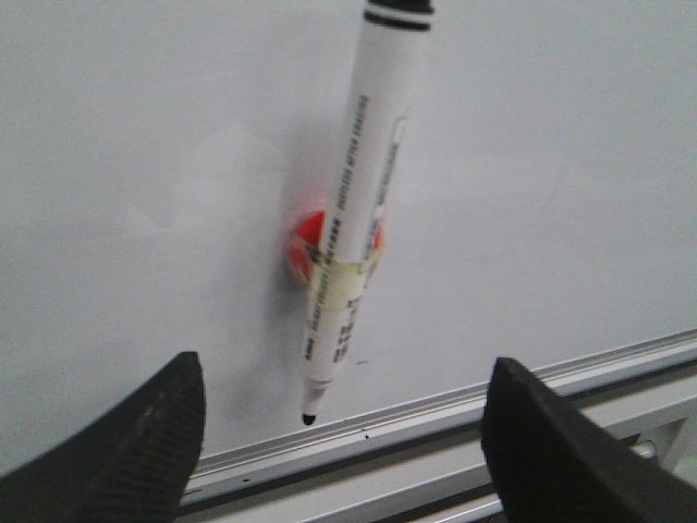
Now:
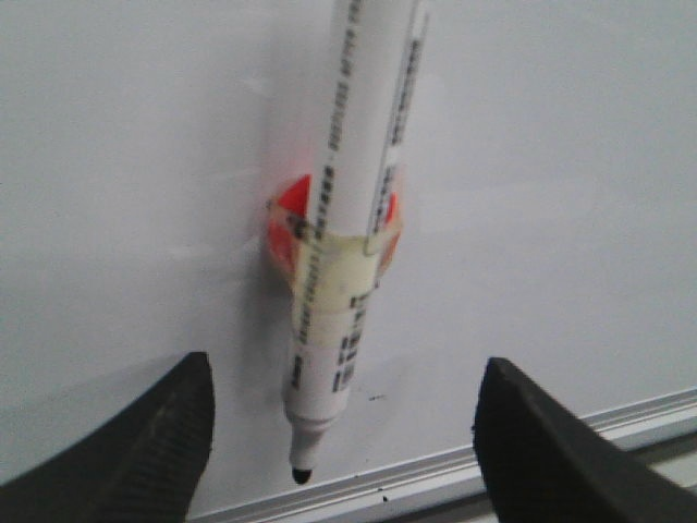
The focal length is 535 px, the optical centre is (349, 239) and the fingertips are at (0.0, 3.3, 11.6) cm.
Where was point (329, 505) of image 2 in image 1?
[323, 442]
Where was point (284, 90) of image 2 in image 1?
[306, 150]
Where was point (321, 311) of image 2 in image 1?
[328, 309]
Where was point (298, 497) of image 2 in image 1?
[303, 435]
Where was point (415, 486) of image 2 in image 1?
[391, 426]
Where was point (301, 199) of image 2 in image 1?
[315, 232]
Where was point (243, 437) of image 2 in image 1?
[264, 392]
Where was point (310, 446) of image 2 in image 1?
[316, 399]
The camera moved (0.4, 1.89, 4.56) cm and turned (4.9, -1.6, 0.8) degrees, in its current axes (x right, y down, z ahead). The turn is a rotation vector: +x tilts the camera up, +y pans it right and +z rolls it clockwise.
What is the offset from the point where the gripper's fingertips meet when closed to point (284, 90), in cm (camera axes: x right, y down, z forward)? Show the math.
Same point in image 1: (306, 150)
Lens distortion: small
With the camera's turn undone = (306, 150) rotated by (-4.9, 1.6, -0.8) degrees = (320, 197)
Shift in y = 197 − 90 = 107 px
Pixels from centre = 197 − 239 = -42 px
Depth = (focal length × move down − pixels from centre × move ahead) ÷ shift = (535 × 1.89 − (-42) × 4.56) ÷ 107 = (1011.15 − (-191.52)) ÷ 107 = 1202.67 ÷ 107 = 11.2 cm
Right of the camera = (x − centre x) × depth ÷ focal length = (284 − 349) × 11.2 ÷ 535 = -1.4 cm
Down from the camera = (y − centre y) × depth ÷ focal length = (90 − 239) × 11.2 ÷ 535 = -3.1 cm
Offset = (right, down, depth) − fingertips = (-1.4, -3.1, 11.2) − (0.0, 3.3, 11.6) = (-1.4, -6.4, -0.4) cm
Would closing now pinch that exact spot? no
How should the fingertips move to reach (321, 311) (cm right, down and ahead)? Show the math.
Same point in image 1: (328, 309)
Lens distortion: small
With the camera's turn undone = (328, 309) rotated by (-4.9, 1.6, -0.8) degrees = (344, 356)
Shift in y = 356 − 311 = 45 px
Pixels from centre = 356 − 239 = 117 px
Depth = (focal length × move down − pixels from centre × move ahead) ÷ shift = (535 × 1.89 − 117 × 4.56) ÷ 45 = (1011.15 − 533.52) ÷ 45 = 477.63 ÷ 45 = 10.6 cm
Right of the camera = (x − centre x) × depth ÷ focal length = (321 − 349) × 10.6 ÷ 535 = -0.6 cm
Down from the camera = (y − centre y) × depth ÷ focal length = (311 − 239) × 10.6 ÷ 535 = 1.4 cm
Offset = (right, down, depth) − fingertips = (-0.6, 1.4, 10.6) − (0.0, 3.3, 11.6) = (-0.6, -1.9, -1.0) cm
Would closing now pinch that exact spot? no
